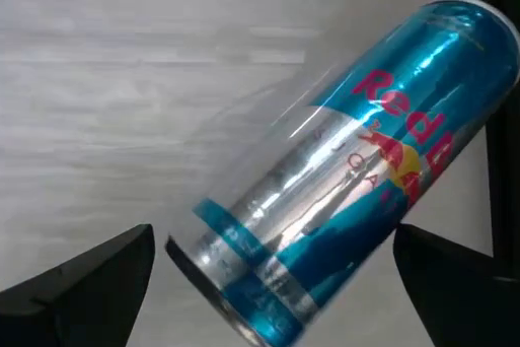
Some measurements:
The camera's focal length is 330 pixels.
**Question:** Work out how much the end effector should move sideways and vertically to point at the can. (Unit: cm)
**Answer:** right 0.7 centimeters; up 1.8 centimeters

